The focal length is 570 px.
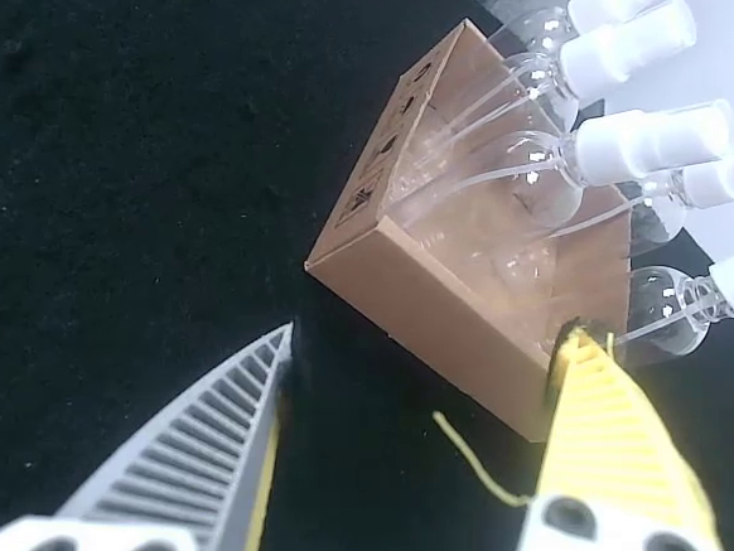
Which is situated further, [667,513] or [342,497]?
[342,497]

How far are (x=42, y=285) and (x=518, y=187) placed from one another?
166mm

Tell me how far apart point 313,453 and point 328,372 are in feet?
0.106

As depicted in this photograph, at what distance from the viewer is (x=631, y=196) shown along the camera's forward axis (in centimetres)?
29.2

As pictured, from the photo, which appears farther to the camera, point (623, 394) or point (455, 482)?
point (455, 482)

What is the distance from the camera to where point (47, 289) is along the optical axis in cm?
18.3

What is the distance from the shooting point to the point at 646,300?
26.8cm

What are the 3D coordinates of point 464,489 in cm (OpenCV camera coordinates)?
(4.3, 9.4, 25.6)

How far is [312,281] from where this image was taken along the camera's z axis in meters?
0.246

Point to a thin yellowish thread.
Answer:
(471, 460)

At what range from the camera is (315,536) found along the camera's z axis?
20.8 centimetres

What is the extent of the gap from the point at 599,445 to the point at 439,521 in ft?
0.544

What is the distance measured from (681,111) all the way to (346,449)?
0.549 ft

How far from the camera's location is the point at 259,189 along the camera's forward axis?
24.6 cm

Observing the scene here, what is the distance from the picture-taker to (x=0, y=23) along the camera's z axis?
0.668 ft

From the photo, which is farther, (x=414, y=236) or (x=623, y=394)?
(x=414, y=236)

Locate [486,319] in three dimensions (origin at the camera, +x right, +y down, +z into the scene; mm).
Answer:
(46, 17, 224)

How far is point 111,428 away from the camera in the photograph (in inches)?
7.09
